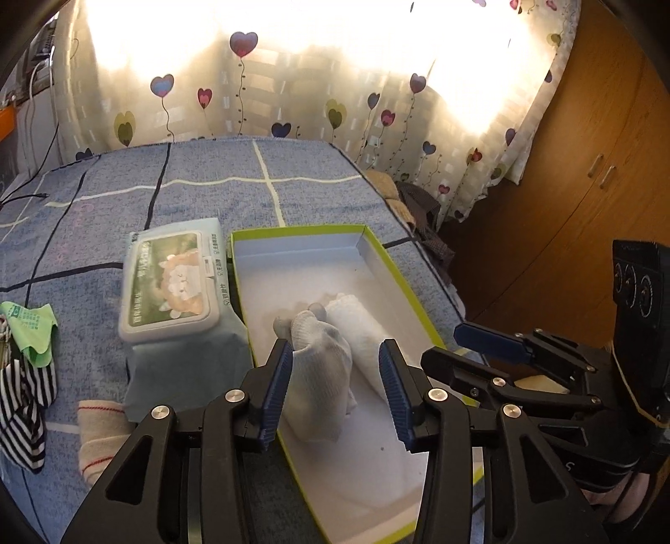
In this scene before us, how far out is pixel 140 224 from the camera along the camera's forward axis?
23.6 cm

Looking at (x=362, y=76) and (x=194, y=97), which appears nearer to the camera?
(x=194, y=97)

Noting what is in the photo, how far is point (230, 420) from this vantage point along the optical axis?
0.218ft

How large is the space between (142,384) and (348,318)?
159mm

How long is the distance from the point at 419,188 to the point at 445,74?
0.42 m

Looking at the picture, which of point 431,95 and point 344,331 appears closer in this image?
point 344,331

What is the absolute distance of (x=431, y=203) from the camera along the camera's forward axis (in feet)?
2.75

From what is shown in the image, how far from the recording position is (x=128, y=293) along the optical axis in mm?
121

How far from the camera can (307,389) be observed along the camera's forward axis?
14.5 centimetres

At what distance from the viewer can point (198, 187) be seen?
0.30 metres

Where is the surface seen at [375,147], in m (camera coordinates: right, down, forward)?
(0.120, -0.379, 0.655)

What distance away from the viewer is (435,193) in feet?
2.72

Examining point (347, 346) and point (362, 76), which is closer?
point (347, 346)

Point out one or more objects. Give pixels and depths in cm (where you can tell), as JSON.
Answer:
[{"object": "blue bedspread", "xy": [104, 201]}, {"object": "grey sock", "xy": [320, 376], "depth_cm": 14.9}, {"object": "green-rimmed box", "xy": [294, 232], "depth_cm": 25.5}]

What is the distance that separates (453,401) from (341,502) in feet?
0.45

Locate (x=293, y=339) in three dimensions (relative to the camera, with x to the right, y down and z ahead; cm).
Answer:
(-2.6, 3.8, 16.4)

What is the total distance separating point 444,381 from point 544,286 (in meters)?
0.84

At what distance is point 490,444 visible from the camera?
0.06m
